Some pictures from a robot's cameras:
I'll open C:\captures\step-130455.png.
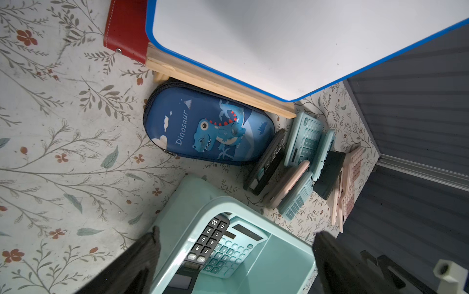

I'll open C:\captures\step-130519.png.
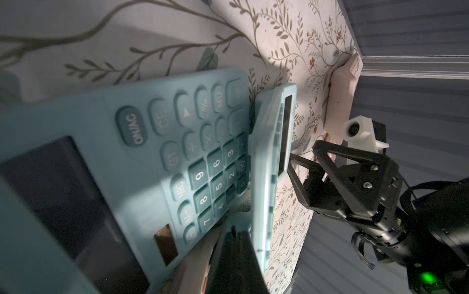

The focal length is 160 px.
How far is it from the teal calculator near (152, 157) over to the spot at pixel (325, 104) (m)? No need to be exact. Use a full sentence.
Taking depth into account, the teal calculator near (152, 157) and the spot at pixel (325, 104) are 0.33 meters apart.
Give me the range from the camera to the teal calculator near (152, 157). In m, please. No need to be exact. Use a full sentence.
In this image, the depth of the teal calculator near (152, 157) is roughly 0.08 meters.
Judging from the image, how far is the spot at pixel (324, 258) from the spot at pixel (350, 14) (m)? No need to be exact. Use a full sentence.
The spot at pixel (324, 258) and the spot at pixel (350, 14) are 0.68 meters apart.
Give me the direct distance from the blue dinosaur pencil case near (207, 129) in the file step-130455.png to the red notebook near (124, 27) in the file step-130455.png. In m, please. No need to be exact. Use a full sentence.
The estimated distance from the red notebook near (124, 27) in the file step-130455.png to the blue dinosaur pencil case near (207, 129) in the file step-130455.png is 0.15 meters.
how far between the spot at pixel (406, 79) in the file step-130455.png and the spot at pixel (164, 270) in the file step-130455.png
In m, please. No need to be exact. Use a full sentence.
The segment joining the spot at pixel (406, 79) in the file step-130455.png and the spot at pixel (164, 270) in the file step-130455.png has a length of 0.60 meters.
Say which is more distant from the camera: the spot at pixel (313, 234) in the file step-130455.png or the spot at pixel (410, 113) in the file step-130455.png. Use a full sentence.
When the spot at pixel (313, 234) in the file step-130455.png and the spot at pixel (410, 113) in the file step-130455.png are compared by camera distance, the farther is the spot at pixel (313, 234) in the file step-130455.png.
